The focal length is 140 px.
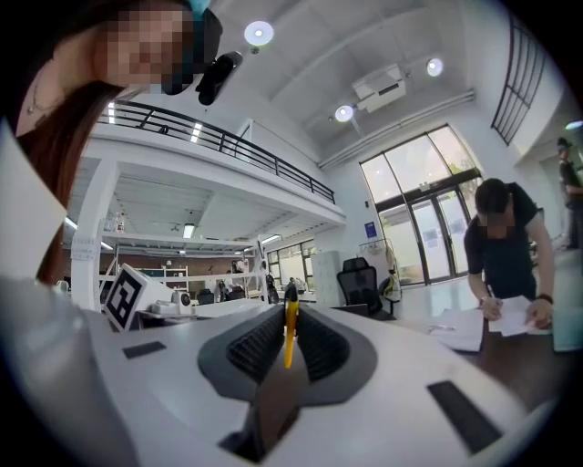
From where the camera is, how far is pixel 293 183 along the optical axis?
2.56 metres

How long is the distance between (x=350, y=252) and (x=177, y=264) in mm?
6506

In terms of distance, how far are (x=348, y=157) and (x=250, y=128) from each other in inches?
129.97

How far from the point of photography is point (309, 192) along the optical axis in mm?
2885

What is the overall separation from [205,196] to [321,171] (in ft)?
13.17

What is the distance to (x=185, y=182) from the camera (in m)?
1.50

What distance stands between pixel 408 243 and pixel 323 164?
380.1cm

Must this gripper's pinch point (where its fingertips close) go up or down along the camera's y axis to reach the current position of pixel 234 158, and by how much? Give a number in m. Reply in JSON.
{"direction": "up", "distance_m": 1.169}

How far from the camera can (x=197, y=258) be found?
5.16 meters

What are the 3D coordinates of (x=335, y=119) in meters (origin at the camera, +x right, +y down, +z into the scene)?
(1.477, -3.949, 3.798)

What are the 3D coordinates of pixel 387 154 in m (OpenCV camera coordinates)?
(3.171, -2.654, 3.681)

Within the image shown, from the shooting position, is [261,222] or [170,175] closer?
[170,175]

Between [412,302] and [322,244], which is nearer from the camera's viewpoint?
[412,302]

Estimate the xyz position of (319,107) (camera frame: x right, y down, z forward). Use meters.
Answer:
(0.841, -4.008, 3.393)

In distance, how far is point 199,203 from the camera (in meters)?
2.35

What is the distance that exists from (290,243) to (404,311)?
454.5 centimetres

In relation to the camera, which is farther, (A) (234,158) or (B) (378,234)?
(B) (378,234)

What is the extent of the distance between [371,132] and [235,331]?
551.1 centimetres

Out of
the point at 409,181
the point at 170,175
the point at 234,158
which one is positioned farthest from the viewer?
the point at 409,181

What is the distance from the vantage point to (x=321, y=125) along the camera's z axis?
4049 millimetres

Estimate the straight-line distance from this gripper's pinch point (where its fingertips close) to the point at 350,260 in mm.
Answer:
1807

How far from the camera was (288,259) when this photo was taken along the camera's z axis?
600.4 cm

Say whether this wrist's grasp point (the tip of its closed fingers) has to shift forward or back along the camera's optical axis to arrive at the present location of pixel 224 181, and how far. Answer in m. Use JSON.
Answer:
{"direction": "forward", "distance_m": 1.597}

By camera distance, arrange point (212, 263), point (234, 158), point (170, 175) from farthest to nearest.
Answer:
point (212, 263)
point (234, 158)
point (170, 175)

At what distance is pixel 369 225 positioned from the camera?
376.1cm

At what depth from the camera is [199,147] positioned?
1.41 meters

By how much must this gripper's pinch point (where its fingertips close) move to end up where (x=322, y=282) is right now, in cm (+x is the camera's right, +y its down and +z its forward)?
(96.4, 152.0, 418.5)
